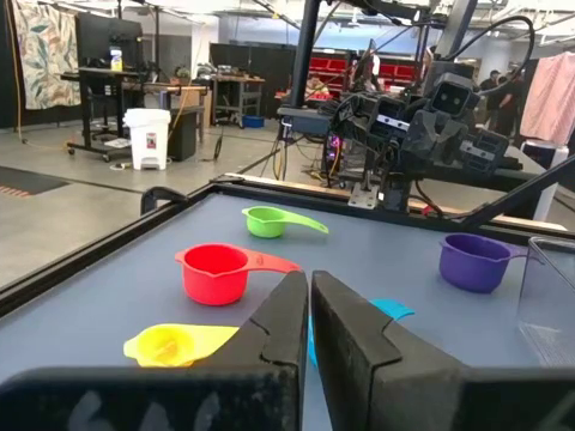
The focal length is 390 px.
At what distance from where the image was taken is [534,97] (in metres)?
4.646

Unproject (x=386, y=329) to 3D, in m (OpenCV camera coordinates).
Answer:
(0.018, 0.021, 0.071)

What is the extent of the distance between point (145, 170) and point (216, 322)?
3.924 metres

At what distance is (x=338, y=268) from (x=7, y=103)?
5836 millimetres

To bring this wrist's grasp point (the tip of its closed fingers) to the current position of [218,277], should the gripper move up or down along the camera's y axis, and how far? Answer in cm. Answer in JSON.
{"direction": "down", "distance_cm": 4.4}

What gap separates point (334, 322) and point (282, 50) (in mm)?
5674

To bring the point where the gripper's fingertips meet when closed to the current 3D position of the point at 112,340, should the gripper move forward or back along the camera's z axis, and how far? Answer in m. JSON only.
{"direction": "forward", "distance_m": 0.239}

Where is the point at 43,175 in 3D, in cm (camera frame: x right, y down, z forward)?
(-227.9, -37.5, 352.6)

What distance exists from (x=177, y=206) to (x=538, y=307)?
0.536 metres

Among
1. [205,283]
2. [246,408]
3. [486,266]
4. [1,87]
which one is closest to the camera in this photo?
[246,408]

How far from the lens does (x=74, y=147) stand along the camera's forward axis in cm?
443.5

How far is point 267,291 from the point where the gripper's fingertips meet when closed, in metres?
0.357

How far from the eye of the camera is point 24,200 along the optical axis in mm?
2917

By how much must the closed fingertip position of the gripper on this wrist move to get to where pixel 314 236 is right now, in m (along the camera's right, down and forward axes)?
(0.037, 0.014, 0.524)

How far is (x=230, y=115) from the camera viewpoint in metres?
5.973

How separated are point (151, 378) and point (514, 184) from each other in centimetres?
117.3

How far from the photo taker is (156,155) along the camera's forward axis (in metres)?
4.040

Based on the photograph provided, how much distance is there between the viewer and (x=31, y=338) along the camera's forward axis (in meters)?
0.338

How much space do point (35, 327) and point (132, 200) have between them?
3.009m

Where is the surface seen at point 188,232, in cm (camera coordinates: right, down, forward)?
(-15.3, 2.7, 59.6)

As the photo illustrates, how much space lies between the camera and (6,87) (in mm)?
4754

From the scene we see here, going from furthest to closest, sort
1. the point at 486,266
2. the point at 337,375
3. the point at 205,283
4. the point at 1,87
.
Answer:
the point at 1,87 → the point at 486,266 → the point at 205,283 → the point at 337,375

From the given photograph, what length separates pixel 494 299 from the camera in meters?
0.500

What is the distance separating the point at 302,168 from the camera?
4620mm

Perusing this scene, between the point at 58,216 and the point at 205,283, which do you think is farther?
the point at 58,216

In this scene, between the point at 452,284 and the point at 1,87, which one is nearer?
the point at 452,284
